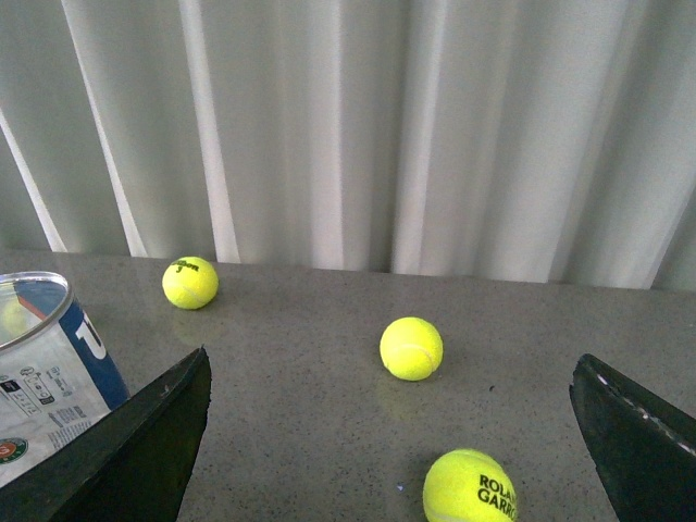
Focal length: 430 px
Please give distance of the surface at (388, 120) from the surface at (338, 60). (Unit: millimetres) Reply in plain English.
Answer: The surface at (388, 120) and the surface at (338, 60) are 108 mm apart.
Depth to the surface at (326, 244), please. (Unit: millimetres) Reply in plain English.
Answer: The surface at (326, 244) is at a depth of 667 mm.
Estimate the camera's range to the surface at (338, 60). (Unit: millimetres) Reply in plain English.
Answer: The surface at (338, 60) lies at roughly 508 mm from the camera.
How far does the camera sit from the surface at (427, 228), in millimetres? Reply in plain English.
Answer: The camera depth at the surface at (427, 228) is 630 mm.
what depth is the surface at (376, 255) at
(Unit: millimetres) Reply in plain English.
Answer: From the viewpoint of this photo, the surface at (376, 255) is 693 mm away.
Please report the distance between the lens and the surface at (30, 376). (Unit: millimetres) Reply in plain English.
Answer: Looking through the camera, the surface at (30, 376) is about 255 mm away.
Looking at this photo, what's the depth of the surface at (388, 120), in millimetres? Reply in plain English.
Answer: The surface at (388, 120) is at a depth of 579 mm.
